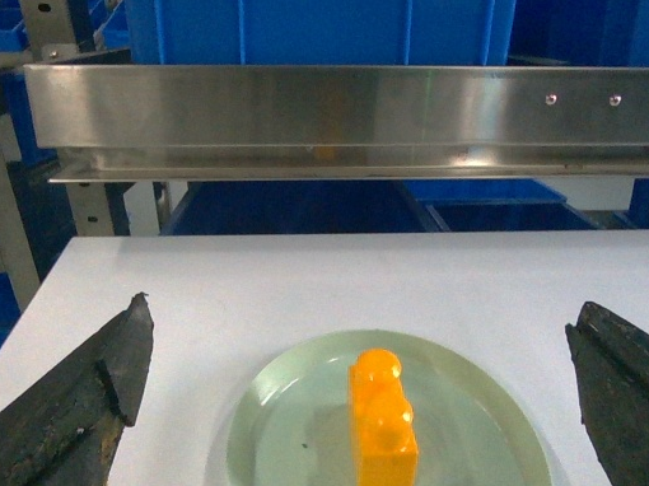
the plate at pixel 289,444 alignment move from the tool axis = 2.2 centimetres to the left; 20.5 centimetres down
